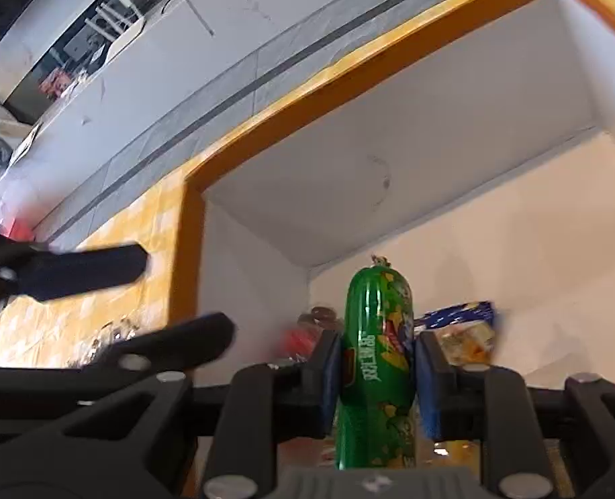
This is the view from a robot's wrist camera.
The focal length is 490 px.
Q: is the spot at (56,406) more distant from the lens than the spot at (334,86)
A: no
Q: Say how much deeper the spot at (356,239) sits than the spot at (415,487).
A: Just about 24.5 cm.
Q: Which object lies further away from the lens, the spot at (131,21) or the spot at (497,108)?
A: The spot at (131,21) is more distant.
